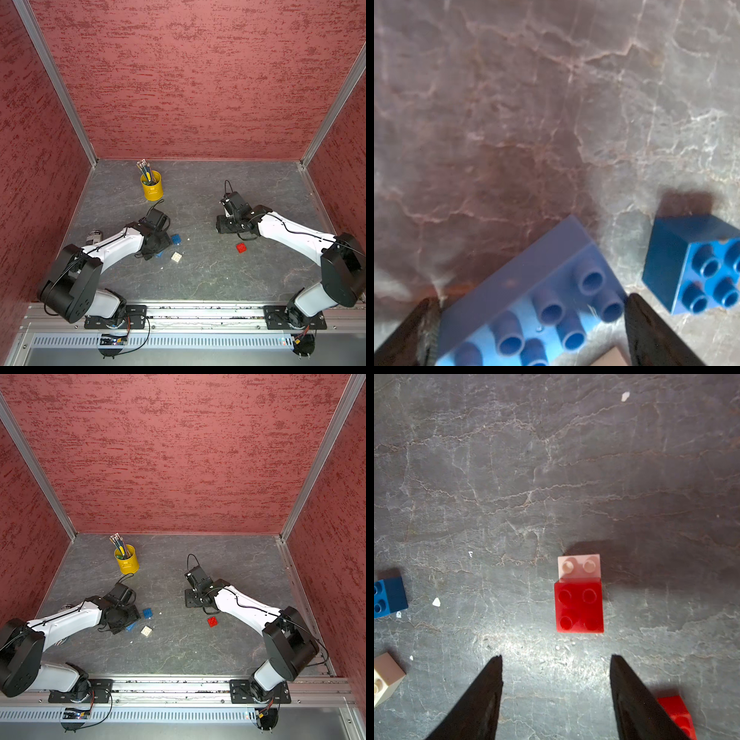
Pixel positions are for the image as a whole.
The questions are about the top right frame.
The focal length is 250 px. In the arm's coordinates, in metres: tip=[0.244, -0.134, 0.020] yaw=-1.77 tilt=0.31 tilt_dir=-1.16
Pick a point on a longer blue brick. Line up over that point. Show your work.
Longer blue brick: pixel (508, 283)
Going straight down, the gripper lands at: (531, 308)
Error right in the picture ≈ -0.008 m
Error up in the picture ≈ 0.012 m
Picture right, in the arm's axes = (cos(yaw), sin(yaw)) = (cos(-1.77), sin(-1.77)) = (-0.198, -0.980)
Picture up, in the arm's axes = (-sin(yaw), cos(yaw)) = (0.980, -0.198)
Move = error right × picture right + error up × picture up = -0.008 × (-0.198, -0.980) + 0.012 × (0.980, -0.198) = (0.013, 0.005) m
Goal = tip + move = (0.244, -0.134) + (0.013, 0.005) = (0.257, -0.129) m
Length of the move = √(0.013² + 0.005²) = 0.014 m
Lined up before the move (within 0.02 m)? 0.014 < 0.02, so yes
